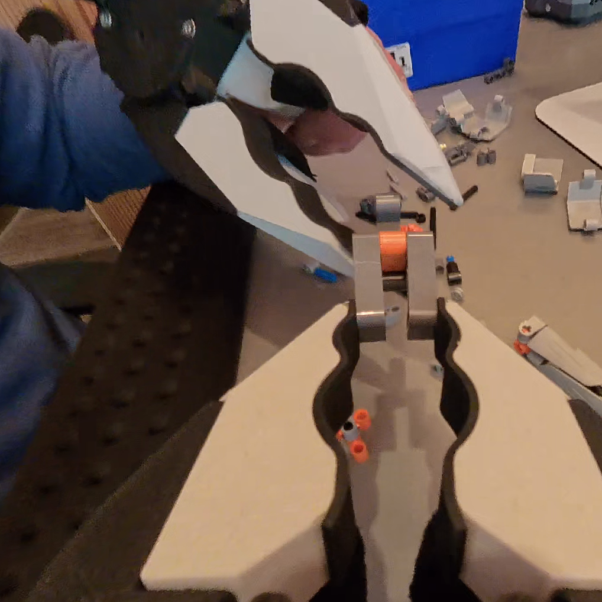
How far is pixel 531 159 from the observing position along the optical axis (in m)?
0.34

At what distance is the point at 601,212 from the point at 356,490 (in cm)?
24.4

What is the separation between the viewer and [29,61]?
1.286 ft

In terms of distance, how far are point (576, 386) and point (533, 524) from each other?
164 millimetres

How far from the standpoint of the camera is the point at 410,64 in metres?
0.49

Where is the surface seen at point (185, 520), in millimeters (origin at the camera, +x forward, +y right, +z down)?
(72, -16, 33)

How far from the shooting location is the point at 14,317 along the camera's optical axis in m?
0.35

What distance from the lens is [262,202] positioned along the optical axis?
0.19 m

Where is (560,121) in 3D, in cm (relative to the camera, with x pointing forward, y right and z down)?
(38.9, 22.5, -15.3)

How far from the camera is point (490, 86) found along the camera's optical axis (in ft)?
1.58

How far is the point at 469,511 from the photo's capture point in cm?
6.5

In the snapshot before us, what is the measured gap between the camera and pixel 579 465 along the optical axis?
0.226 ft

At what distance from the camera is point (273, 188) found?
183 mm

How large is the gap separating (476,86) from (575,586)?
0.53 metres

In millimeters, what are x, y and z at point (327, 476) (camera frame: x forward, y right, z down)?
(75, 5, 29)
